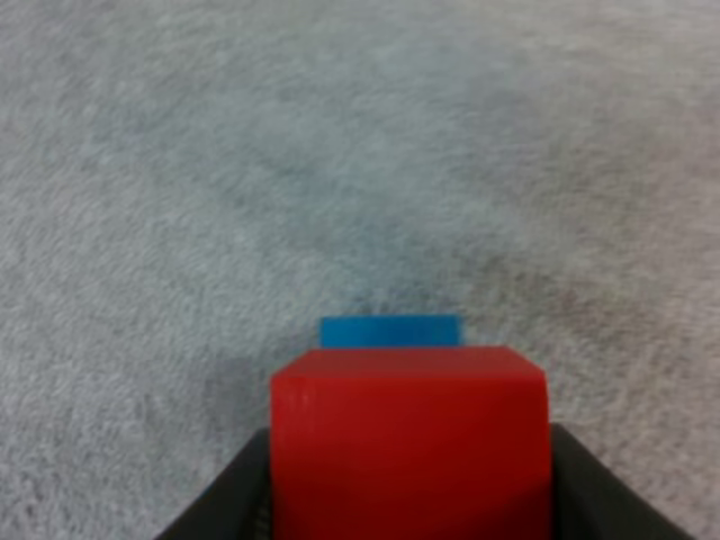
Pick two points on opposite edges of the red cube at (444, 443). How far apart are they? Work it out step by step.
Physical size ≈ 3.8 cm
Endpoints: (271, 443), (549, 443)
Apparent size = 549 − 271 = 278 px
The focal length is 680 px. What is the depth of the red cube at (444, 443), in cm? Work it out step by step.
Depth = focal length × physical size / apparent size = 680 × 3.8 / 278 = 9.3 cm
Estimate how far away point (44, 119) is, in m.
0.24
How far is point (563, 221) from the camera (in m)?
0.23
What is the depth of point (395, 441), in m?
0.10
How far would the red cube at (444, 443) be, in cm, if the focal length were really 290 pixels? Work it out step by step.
Depth = focal length × physical size / apparent size = 290 × 3.8 / 278 = 4.0 cm
